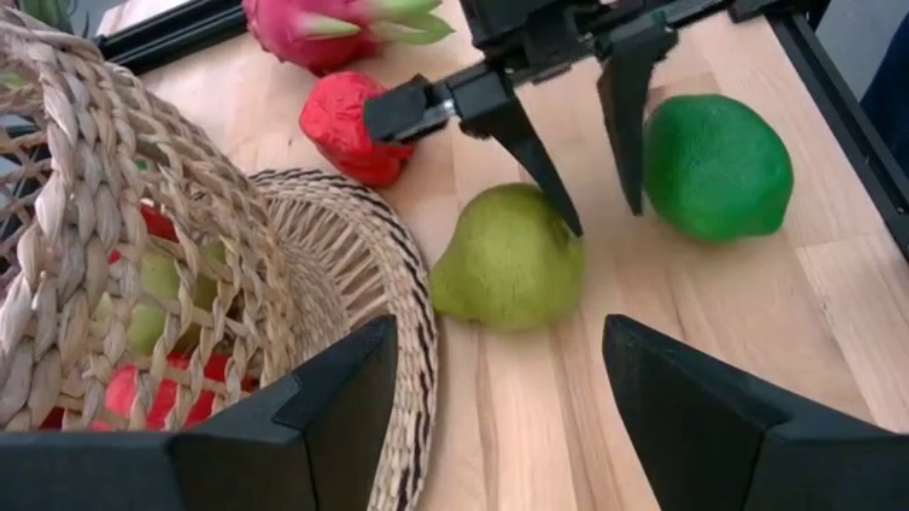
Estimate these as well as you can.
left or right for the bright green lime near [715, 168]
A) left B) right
B

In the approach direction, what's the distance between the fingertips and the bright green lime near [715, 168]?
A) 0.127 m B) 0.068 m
A

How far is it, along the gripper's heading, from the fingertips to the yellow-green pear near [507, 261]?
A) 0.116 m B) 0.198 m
A

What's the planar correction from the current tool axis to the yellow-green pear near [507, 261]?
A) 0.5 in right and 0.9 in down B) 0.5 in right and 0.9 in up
A

